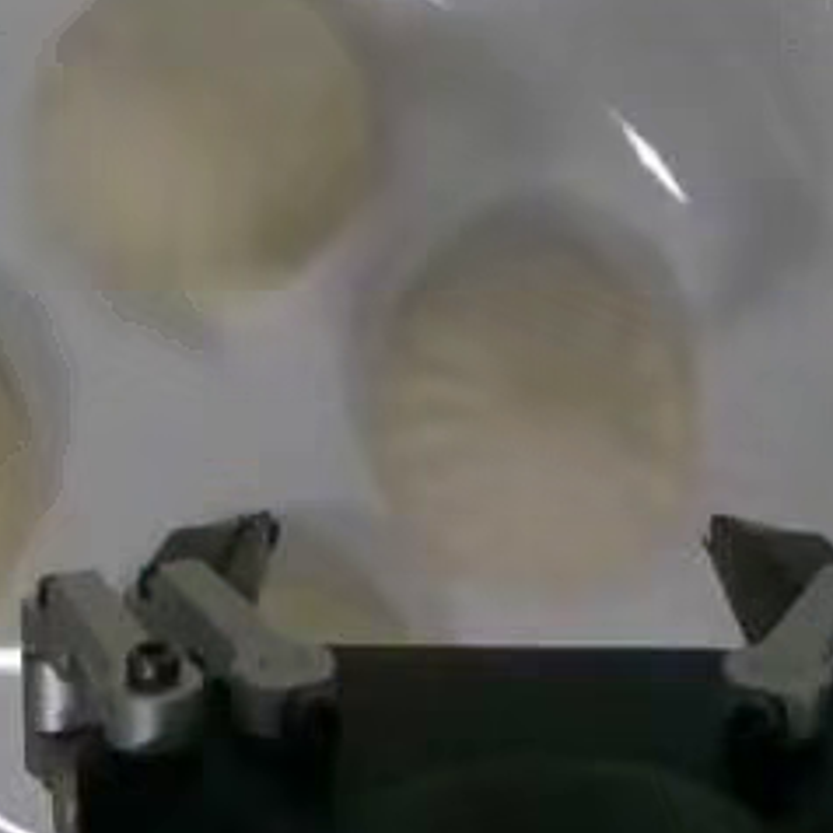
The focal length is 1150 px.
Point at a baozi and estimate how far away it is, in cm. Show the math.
Pixel: (533, 397)
Edges: (532, 215), (532, 589)
Apparent size = 589 - 215 = 374 px
Actual size: about 9.3 cm
Depth = focal length * actual size / apparent size = 1150 * 9.3 / 374 = 28.6 cm
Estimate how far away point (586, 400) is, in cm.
28.7
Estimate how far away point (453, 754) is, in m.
0.142
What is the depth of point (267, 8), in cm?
28.1
